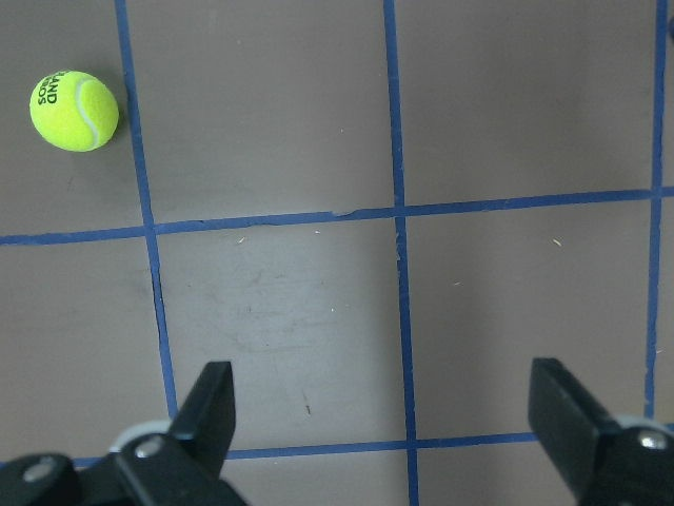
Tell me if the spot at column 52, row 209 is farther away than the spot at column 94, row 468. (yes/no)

Yes

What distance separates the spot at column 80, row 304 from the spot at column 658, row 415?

About 583 mm

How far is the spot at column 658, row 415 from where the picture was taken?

About 486 mm

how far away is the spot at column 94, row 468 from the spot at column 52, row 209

About 437 mm

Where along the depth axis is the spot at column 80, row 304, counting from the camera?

About 478 mm

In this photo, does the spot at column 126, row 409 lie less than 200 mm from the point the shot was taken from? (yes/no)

No

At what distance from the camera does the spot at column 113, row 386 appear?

About 489 mm

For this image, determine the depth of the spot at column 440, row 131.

About 451 mm

